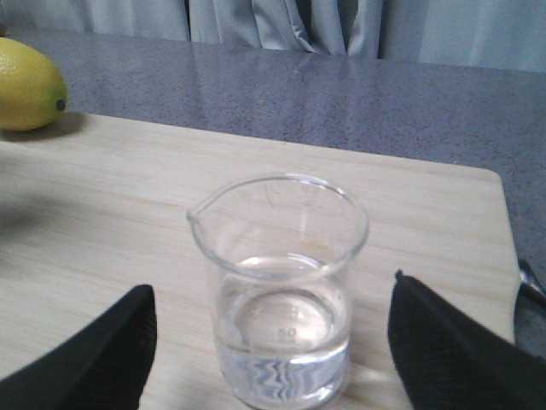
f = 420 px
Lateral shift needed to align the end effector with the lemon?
left by 6 in
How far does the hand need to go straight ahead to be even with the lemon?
8 in
